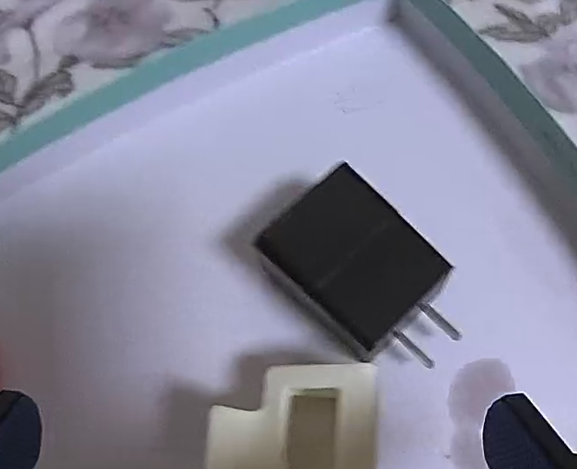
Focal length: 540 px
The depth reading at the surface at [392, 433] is sixteen centimetres.
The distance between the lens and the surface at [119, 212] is twenty-one centimetres.
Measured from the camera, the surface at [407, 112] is twenty-two centimetres away.
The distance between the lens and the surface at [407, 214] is twenty centimetres.
